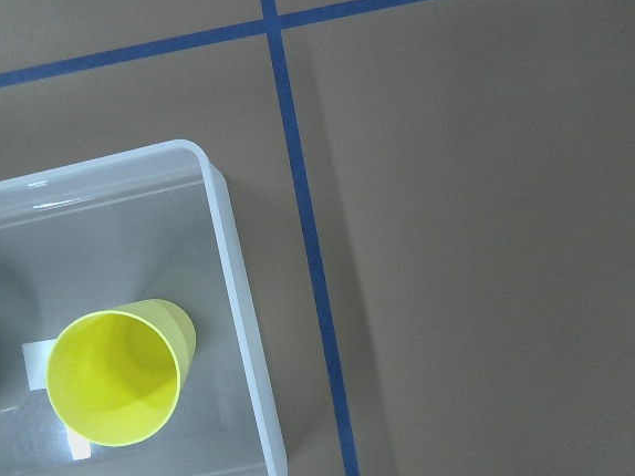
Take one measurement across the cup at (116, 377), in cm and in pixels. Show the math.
Actual size ≈ 8.2 cm
Endpoints: (47, 395), (191, 359)
Apparent size = sqrt((191 - 47)^2 + (395 - 359)^2) = 148 px
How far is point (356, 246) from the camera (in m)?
0.360
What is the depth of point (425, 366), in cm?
36.0
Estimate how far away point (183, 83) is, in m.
0.363
